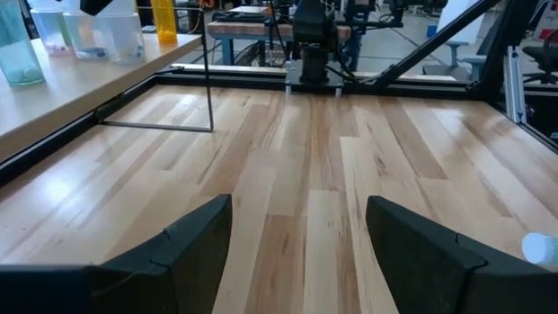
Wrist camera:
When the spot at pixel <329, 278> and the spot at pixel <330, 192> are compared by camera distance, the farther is the spot at pixel <330, 192>.
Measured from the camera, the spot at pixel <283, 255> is 26 cm away.
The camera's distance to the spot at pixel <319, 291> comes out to 23 cm.
